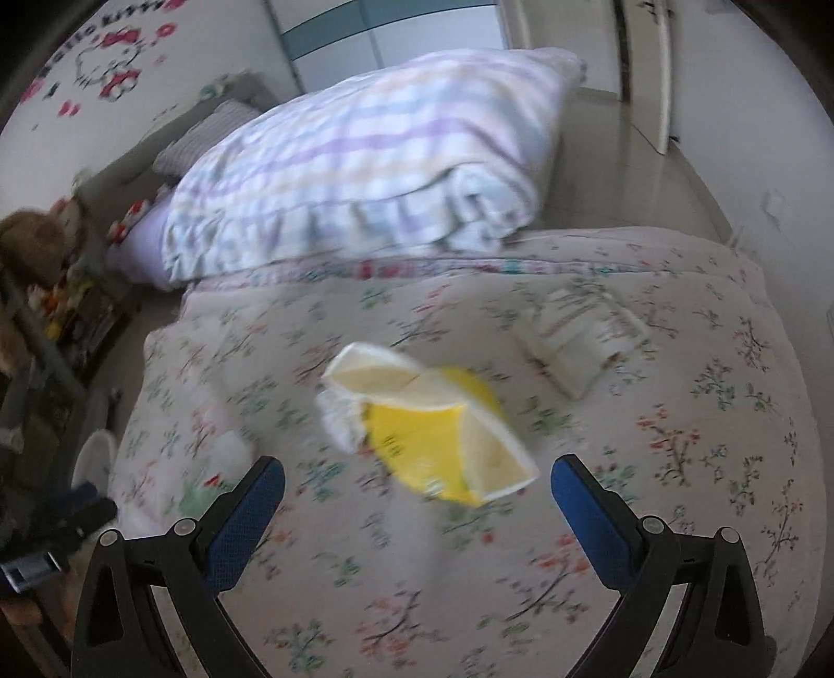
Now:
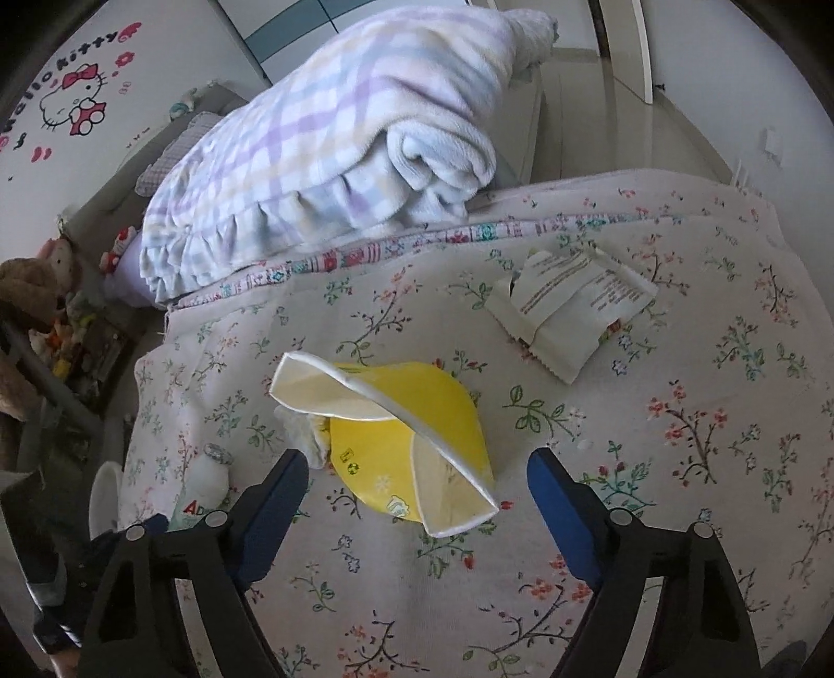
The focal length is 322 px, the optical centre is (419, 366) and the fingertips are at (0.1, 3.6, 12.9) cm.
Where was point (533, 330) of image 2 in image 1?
[550, 354]
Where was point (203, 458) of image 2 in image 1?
[223, 436]
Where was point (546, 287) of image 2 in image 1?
[563, 320]
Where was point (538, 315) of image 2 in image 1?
[555, 341]
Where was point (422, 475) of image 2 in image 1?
[467, 460]
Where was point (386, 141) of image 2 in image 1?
[449, 176]
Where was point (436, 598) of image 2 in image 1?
[458, 571]
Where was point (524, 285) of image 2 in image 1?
[546, 316]
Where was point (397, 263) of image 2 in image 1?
[433, 281]
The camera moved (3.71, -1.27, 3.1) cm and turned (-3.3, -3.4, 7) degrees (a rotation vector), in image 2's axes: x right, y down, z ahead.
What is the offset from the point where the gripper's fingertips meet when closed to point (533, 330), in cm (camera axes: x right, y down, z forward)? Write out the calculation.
Same point in image 1: (550, 354)
Lens distortion: too large to triangulate
Depth ≈ 17.1 cm
Right of the camera ≈ 6.4 cm
Down from the camera ≈ -2.0 cm
Offset = (right, down, depth) - fingertips = (6.4, -2.0, 17.1) - (0.1, 3.6, 12.9) = (6.3, -5.6, 4.2) cm
Between the fingers? no
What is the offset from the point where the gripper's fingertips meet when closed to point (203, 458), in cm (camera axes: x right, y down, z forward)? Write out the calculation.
Same point in image 1: (223, 436)
Lens distortion: too large to triangulate
Depth ≈ 19.1 cm
Right of the camera ≈ -15.9 cm
Down from the camera ≈ 6.7 cm
Offset = (right, down, depth) - fingertips = (-15.9, 6.7, 19.1) - (0.1, 3.6, 12.9) = (-16.0, 3.1, 6.2) cm
Between the fingers? no
